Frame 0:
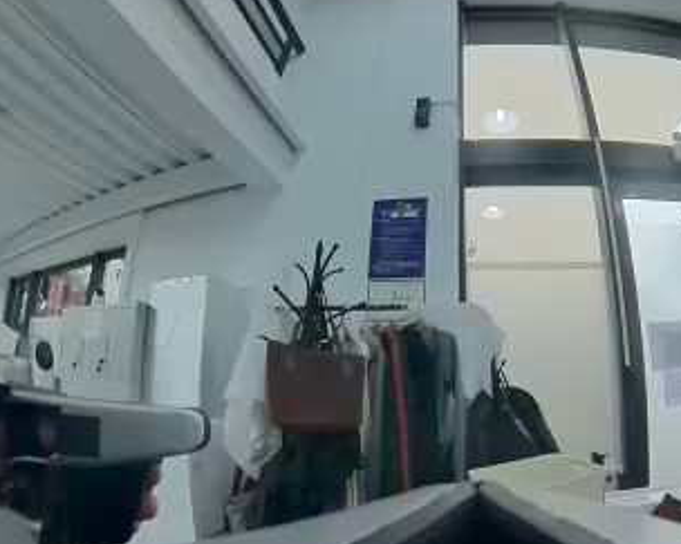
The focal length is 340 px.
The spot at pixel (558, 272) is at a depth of 1.69 meters.
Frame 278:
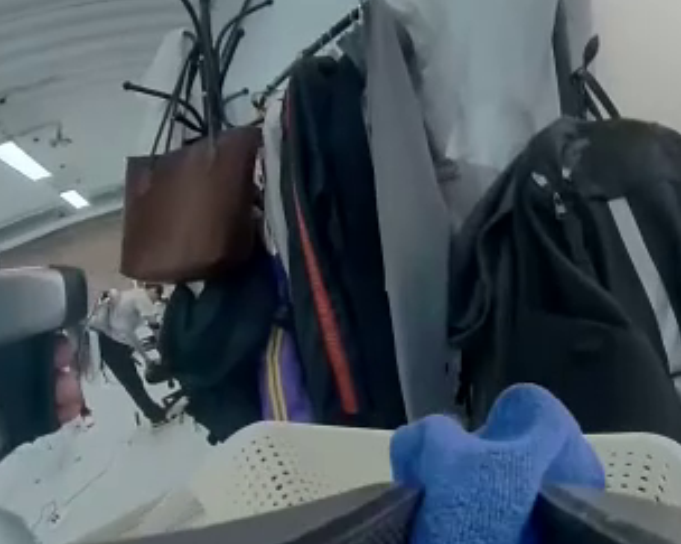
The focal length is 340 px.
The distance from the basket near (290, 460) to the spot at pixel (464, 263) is 0.33 meters.
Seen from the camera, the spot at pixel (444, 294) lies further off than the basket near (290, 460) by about 0.14 meters.
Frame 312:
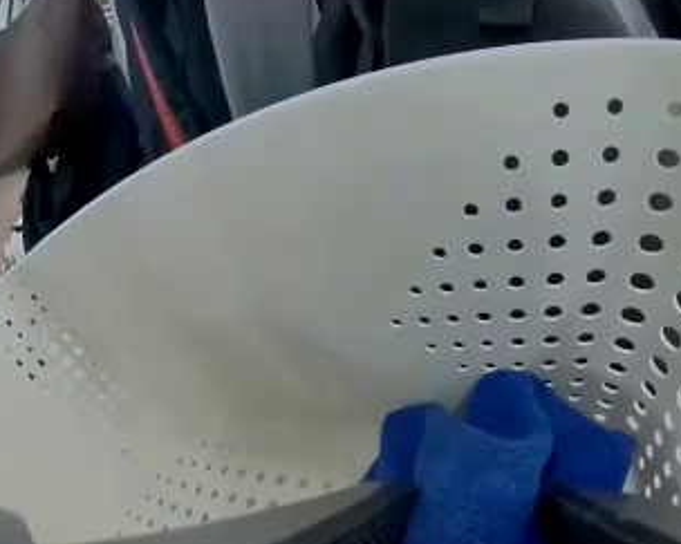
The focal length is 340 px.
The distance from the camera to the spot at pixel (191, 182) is 0.11 meters.
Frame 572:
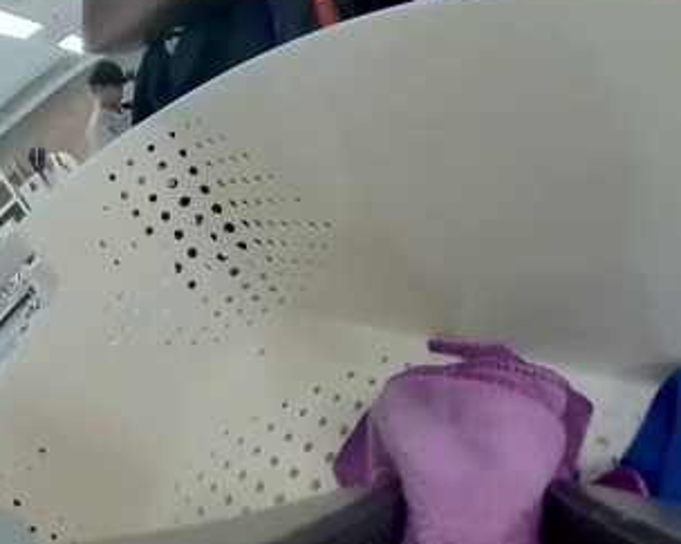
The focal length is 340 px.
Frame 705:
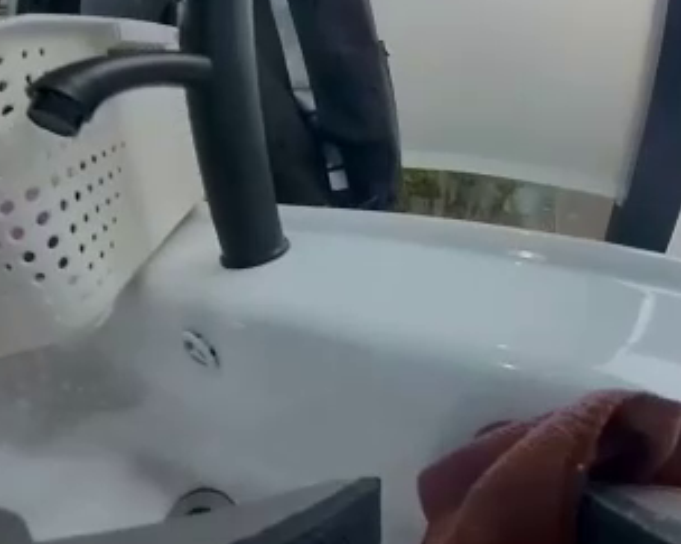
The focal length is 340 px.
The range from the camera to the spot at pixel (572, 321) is 0.13 meters.
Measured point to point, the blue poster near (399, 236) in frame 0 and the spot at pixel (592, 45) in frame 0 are 2.53 meters apart.
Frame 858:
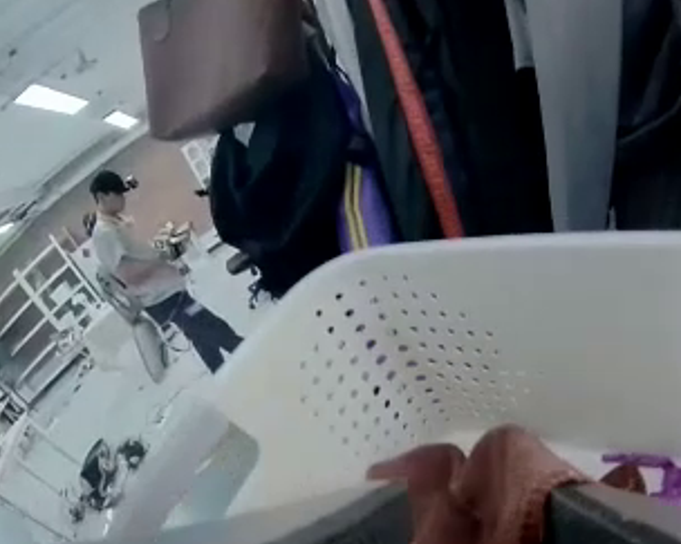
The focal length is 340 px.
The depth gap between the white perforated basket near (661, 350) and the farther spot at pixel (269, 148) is 0.48 meters.
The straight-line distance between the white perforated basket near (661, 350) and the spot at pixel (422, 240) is 0.41 meters.
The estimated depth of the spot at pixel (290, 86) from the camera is 0.49 meters.
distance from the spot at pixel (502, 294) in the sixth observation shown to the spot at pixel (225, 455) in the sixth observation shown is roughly 0.13 meters
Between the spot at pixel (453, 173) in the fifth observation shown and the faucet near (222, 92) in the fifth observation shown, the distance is 0.90 meters.
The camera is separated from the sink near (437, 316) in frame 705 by 0.15 meters.
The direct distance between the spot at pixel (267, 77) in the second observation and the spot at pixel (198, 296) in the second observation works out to 1.01 meters.
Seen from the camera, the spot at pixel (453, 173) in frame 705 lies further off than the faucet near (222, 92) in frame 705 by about 0.79 meters.
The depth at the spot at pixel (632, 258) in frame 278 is 0.29 meters.
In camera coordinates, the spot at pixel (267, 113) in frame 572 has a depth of 0.13 meters.
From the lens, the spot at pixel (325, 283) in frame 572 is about 0.18 meters away.
